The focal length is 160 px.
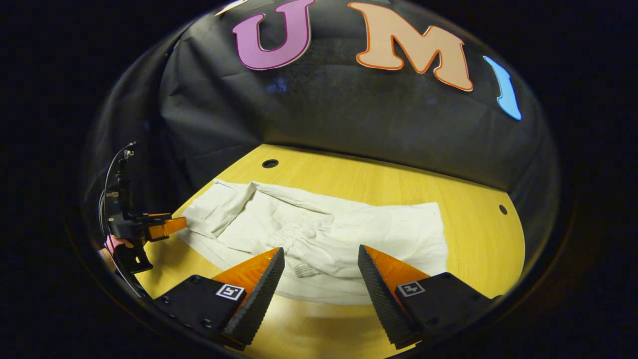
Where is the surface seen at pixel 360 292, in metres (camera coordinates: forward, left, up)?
(0.187, -0.062, -0.192)

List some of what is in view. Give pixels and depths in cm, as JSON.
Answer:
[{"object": "gathered waist", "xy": [304, 242], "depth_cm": 21.4}, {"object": "trousers", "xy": [349, 234], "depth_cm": 25.1}]

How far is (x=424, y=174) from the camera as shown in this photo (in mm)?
480

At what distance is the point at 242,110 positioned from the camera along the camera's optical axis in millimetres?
527

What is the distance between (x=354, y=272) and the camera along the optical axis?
0.186 meters

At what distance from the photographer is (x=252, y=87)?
43.5 cm

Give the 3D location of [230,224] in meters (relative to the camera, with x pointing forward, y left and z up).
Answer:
(0.310, 0.203, -0.106)

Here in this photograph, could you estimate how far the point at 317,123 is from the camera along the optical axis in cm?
50.2

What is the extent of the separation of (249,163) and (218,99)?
0.363 meters

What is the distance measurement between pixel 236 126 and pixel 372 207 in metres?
0.640

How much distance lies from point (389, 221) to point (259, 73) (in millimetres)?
613

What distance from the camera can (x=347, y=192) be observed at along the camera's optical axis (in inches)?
16.85

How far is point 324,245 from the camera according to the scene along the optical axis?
8.42 inches

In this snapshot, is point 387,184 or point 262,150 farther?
point 262,150

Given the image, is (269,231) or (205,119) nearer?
(269,231)

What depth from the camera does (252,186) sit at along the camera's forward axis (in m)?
0.405

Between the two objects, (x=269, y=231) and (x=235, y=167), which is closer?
(x=269, y=231)

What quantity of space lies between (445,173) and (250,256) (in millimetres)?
644
